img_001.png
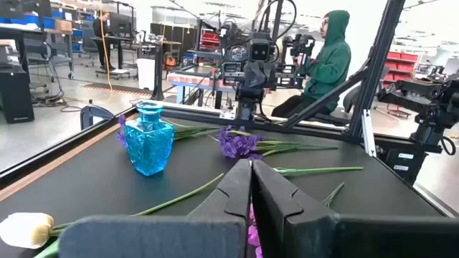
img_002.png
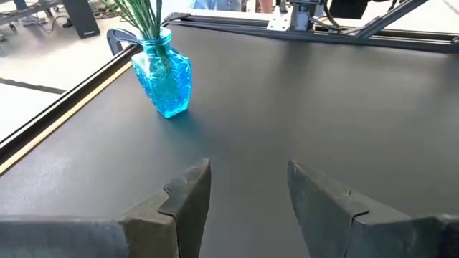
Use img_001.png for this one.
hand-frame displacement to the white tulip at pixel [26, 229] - left by 0.249 m / down by 0.144 m / forward by 0.116 m
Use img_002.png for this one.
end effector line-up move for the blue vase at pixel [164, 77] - left by 0.107 m / up by 0.014 m
